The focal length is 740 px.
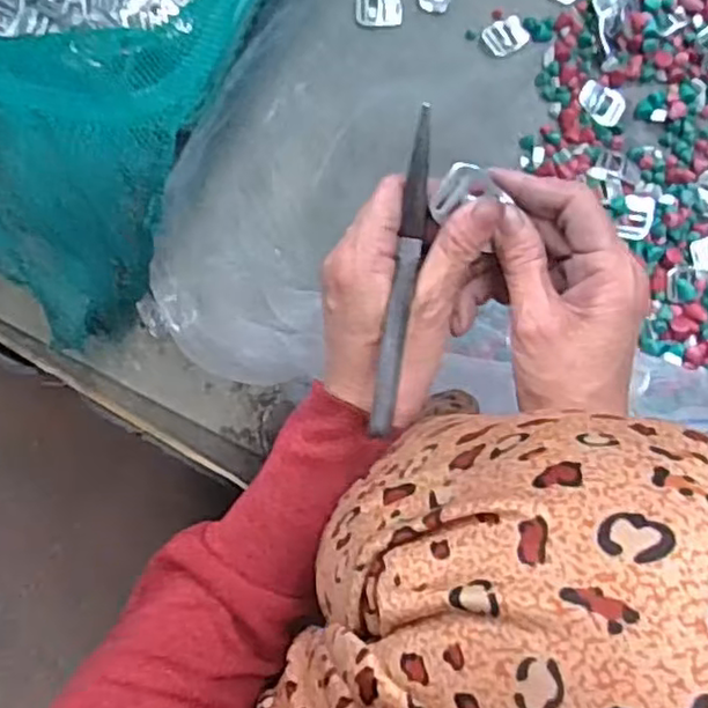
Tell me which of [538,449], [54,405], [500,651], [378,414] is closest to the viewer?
[500,651]

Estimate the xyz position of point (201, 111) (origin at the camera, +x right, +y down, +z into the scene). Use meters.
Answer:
(-0.117, -0.188, 0.570)

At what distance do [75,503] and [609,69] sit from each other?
2.078 feet

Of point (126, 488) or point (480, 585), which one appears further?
point (126, 488)

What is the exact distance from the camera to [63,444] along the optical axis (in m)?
0.74

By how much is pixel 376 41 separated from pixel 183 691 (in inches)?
19.86

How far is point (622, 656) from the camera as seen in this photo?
147mm

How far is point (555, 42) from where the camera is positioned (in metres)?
0.60

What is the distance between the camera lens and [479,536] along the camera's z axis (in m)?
0.18

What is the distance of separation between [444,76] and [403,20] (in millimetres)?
64

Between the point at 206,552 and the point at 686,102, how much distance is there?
1.734ft

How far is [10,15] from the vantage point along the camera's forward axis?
58.8cm

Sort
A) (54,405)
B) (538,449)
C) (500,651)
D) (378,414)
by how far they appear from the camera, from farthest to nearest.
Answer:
(54,405) → (378,414) → (538,449) → (500,651)

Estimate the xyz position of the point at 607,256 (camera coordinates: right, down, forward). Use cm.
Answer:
(10.3, -4.0, 29.3)

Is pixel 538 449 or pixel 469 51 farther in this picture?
pixel 469 51

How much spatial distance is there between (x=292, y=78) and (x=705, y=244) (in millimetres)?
363

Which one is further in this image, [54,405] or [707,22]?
[54,405]

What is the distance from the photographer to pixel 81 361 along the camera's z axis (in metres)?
0.61

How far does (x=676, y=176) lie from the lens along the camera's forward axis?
23.51 inches

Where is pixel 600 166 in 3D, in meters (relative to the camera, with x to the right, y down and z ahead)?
(0.205, -0.156, 0.592)

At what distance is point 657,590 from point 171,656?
0.22 meters

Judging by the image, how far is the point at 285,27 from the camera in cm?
58.7

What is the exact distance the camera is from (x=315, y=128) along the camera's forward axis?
1.934ft
